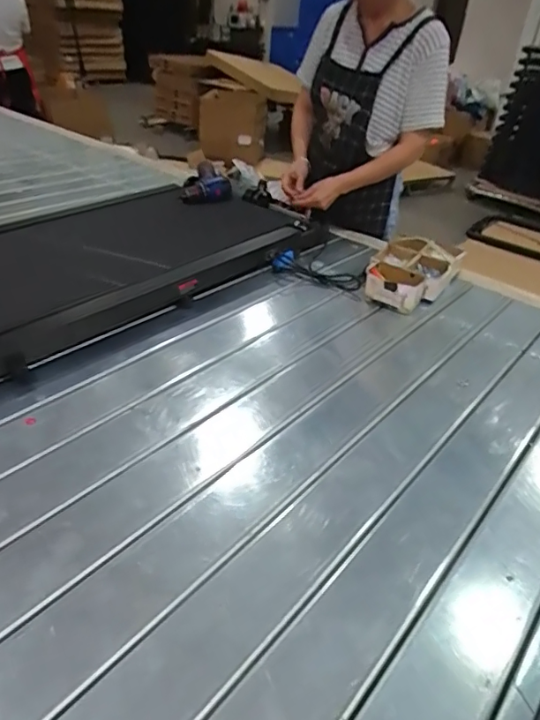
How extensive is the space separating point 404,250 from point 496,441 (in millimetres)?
672

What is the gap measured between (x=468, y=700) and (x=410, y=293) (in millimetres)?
820

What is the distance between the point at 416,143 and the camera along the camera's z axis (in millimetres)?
1387

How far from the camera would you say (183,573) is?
589mm

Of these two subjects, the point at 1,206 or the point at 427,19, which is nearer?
the point at 427,19

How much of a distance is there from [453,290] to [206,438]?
2.770ft

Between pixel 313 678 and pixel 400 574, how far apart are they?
161mm

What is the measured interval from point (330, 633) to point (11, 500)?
1.409 ft

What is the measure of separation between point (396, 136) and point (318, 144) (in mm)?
231

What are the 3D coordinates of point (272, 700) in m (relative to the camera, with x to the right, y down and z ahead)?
(0.002, 0.324, 0.486)

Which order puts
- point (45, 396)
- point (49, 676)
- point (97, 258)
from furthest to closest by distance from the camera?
point (97, 258) → point (45, 396) → point (49, 676)

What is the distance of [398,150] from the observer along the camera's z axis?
139.5cm

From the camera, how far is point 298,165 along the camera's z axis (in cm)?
155.5

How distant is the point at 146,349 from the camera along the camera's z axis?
96.8cm

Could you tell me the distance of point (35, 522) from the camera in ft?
2.068

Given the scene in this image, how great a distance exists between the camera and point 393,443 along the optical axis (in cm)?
79.5

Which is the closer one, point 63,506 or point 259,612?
point 259,612

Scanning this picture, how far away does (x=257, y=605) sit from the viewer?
22.17 inches

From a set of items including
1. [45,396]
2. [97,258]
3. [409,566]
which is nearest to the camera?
[409,566]

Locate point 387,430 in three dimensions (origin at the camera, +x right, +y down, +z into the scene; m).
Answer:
(0.190, 0.113, 0.822)

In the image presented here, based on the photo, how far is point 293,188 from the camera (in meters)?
1.506

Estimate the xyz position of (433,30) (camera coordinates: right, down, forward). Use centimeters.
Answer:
(41.8, -84.1, 129.9)

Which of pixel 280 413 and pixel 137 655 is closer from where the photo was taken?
pixel 137 655
